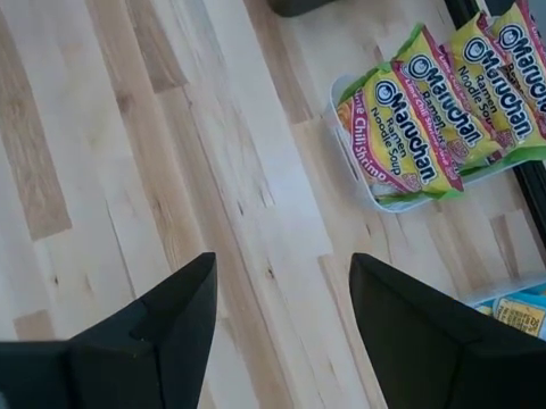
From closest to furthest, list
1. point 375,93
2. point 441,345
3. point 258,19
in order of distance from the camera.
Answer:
point 441,345 → point 375,93 → point 258,19

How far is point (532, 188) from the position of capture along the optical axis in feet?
1.384

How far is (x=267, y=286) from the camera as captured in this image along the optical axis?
399 millimetres

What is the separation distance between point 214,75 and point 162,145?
101 mm

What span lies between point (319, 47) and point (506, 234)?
302 mm

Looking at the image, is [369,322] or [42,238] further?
[42,238]

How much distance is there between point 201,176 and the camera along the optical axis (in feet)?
1.326

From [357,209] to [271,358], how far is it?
0.188 metres

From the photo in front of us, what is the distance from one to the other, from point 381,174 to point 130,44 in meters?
0.314

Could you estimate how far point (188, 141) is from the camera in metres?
0.407

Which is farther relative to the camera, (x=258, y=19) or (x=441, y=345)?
(x=258, y=19)

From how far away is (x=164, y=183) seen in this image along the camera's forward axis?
0.400 m

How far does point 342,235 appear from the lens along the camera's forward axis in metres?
0.411

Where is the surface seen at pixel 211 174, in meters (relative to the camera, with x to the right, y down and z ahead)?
(-0.069, -0.033, 0.405)

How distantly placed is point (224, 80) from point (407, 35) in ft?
0.726

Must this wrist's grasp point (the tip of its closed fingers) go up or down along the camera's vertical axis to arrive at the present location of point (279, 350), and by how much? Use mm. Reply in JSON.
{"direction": "down", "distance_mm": 138}

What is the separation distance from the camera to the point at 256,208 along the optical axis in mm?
406

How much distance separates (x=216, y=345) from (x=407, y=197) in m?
0.246

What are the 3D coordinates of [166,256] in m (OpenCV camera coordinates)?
(-0.116, 0.056, 0.392)

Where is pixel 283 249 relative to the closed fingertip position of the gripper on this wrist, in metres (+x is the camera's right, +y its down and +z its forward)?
(0.007, 0.030, 0.294)

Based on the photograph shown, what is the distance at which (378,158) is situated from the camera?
344mm

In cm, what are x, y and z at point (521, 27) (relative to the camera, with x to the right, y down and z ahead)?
(21.9, -15.6, 33.4)

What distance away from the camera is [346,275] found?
40.7cm

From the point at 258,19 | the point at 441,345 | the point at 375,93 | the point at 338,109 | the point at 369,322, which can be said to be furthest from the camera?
the point at 258,19

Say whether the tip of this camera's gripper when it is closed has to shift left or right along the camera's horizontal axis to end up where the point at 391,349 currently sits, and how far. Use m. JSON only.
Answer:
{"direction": "right", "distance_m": 0.022}

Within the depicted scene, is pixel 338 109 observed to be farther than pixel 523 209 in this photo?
No

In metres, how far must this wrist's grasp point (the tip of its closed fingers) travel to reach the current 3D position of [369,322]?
0.028
